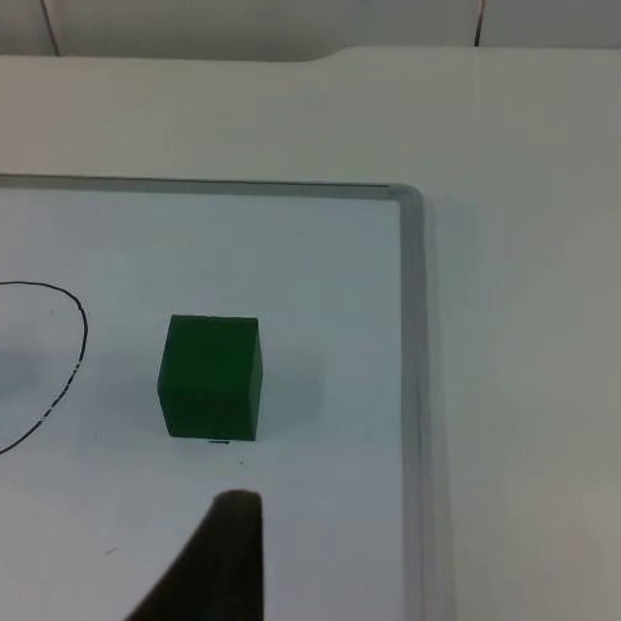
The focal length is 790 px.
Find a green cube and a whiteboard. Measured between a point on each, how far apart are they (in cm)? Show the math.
Green cube: at (210, 382), depth ~ 39.7 cm
Whiteboard: at (62, 527), depth ~ 40.3 cm
Difference in the image plane ~ 10.5 cm
Depth difference = 40.3 - 39.7 = 0.6 cm
Distance = sqrt(difference in the image plane**2 + depth difference**2) = sqrt(10.5**2 + 0.6**2) = 10.5 cm
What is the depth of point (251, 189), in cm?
57.6
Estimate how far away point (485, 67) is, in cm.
67.7
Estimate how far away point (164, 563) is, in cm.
38.8
